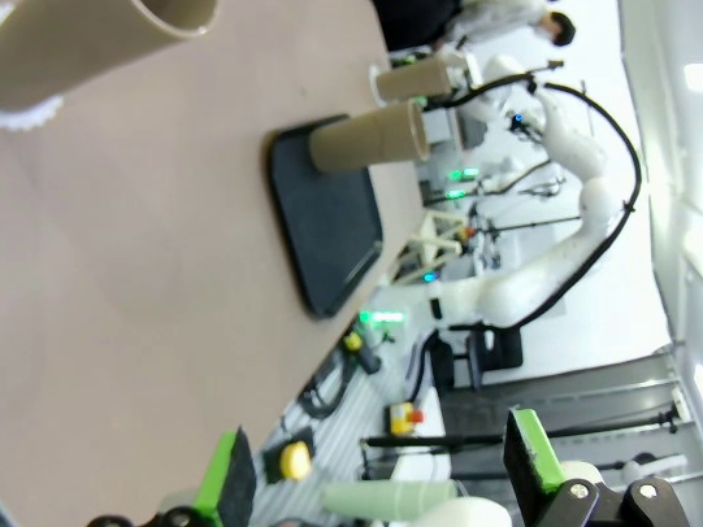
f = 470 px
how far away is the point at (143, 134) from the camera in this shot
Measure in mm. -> About 375 millimeters.
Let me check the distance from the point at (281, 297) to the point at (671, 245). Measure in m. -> About 4.694 meters.
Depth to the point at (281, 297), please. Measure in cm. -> About 56.3 centimeters.
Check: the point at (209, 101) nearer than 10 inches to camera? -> No.
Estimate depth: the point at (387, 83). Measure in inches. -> About 39.9 inches.
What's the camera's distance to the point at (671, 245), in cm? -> About 394.5 centimeters.
